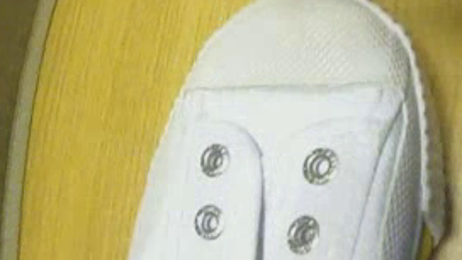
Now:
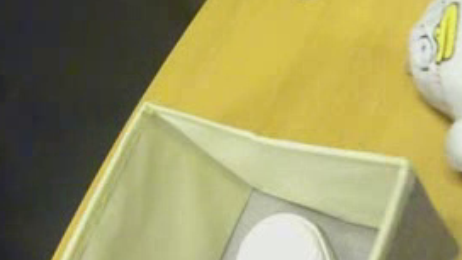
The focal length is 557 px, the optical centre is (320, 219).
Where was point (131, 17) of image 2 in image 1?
out of view
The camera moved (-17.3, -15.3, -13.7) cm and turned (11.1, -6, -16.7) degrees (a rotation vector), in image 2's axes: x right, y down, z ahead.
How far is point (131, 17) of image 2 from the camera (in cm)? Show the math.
Match in image 1: out of view, so can't triangulate
Estimated depth ≈ 99.2 cm
